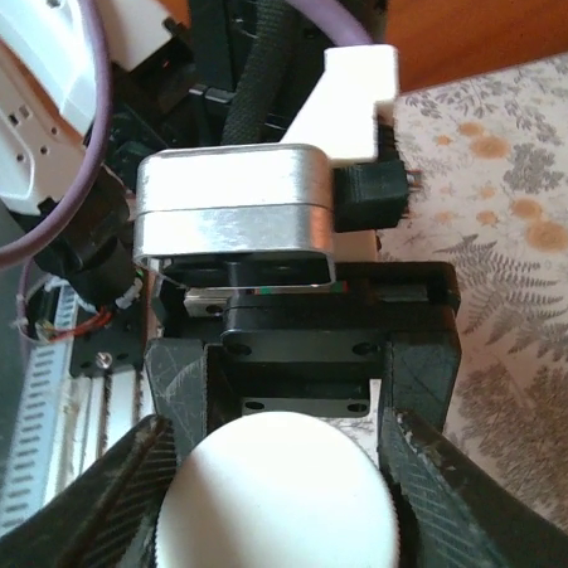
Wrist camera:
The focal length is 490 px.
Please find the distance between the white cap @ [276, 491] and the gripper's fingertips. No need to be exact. 2 cm
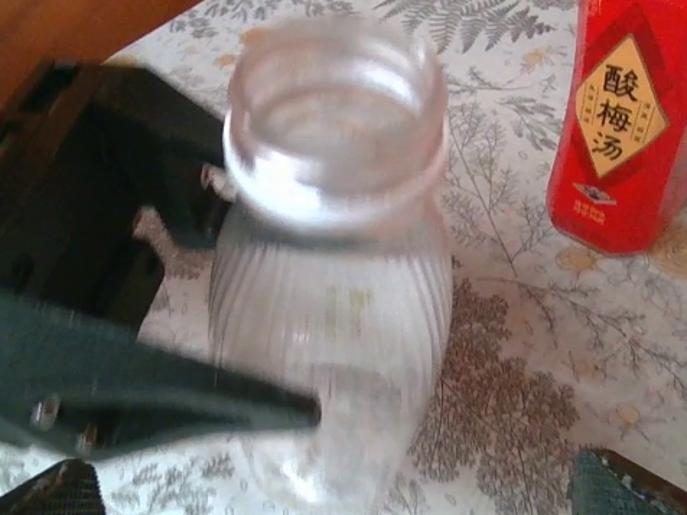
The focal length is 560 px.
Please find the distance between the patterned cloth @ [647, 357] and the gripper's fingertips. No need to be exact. 24 cm
